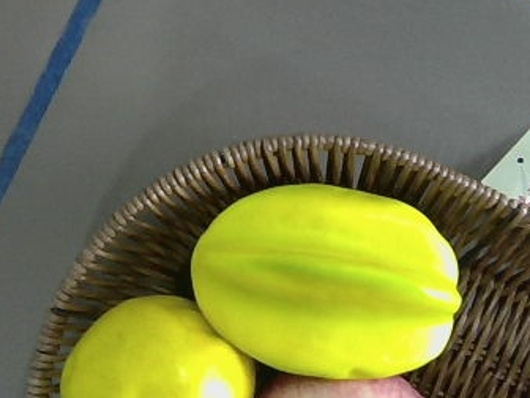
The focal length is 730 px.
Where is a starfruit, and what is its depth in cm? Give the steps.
Pixel: (328, 280)
Opposite edges: (193, 262), (460, 300)
Apparent size = √((460 − 193)² + (300 − 262)²) = 270 px
Real size ≈ 10.1 cm
Depth = focal length × real size / apparent size = 730 × 10.1 / 270 = 27.3 cm
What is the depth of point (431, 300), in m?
0.263
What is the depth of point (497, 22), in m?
0.330
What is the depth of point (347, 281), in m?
0.259
